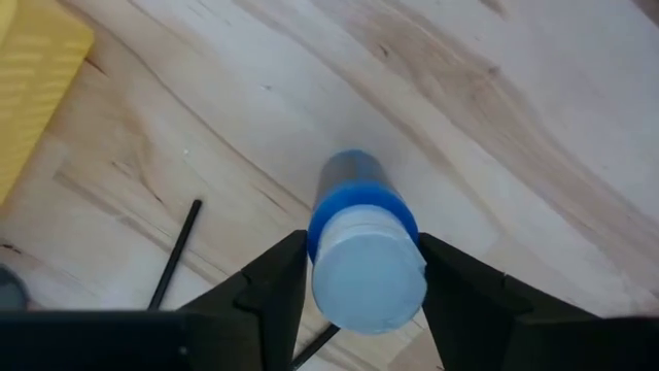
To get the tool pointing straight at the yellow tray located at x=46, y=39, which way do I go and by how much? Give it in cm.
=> left 11.7 cm; up 6.4 cm
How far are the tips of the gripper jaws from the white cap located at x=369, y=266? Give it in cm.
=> 3.1 cm
